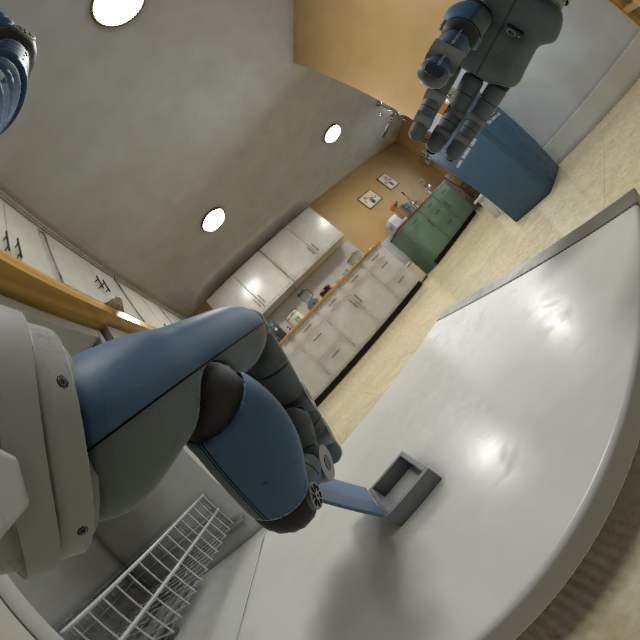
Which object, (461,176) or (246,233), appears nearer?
(461,176)

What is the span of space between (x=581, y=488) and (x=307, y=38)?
9.576 feet

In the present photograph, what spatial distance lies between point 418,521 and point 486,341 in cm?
27.0

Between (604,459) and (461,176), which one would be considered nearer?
(604,459)

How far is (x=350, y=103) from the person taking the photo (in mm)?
3081

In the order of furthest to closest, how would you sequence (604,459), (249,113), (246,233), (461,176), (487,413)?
(246,233) → (249,113) → (461,176) → (487,413) → (604,459)

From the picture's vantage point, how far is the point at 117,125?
123.0 centimetres

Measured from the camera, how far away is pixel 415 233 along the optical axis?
4.134 m

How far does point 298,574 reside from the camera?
0.263 m

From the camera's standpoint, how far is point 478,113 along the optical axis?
0.885ft

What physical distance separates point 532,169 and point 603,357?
4.842 feet

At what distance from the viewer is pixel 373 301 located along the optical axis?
372.0 cm

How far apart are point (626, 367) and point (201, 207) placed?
3209 mm

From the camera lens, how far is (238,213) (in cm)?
330.5

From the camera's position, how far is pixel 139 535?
51.3 centimetres

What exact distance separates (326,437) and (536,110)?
200.6 cm

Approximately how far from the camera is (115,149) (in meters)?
1.365

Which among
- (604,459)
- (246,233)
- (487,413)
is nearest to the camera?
(604,459)

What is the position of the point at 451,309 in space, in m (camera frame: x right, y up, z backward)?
(0.335, 0.027, -0.661)

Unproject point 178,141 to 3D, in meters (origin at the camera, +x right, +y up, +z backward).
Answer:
(-1.169, 1.475, -1.784)

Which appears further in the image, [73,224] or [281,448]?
[73,224]

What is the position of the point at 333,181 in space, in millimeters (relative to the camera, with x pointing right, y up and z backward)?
(248, 2543, -4721)

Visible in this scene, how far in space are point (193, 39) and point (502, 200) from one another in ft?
7.517
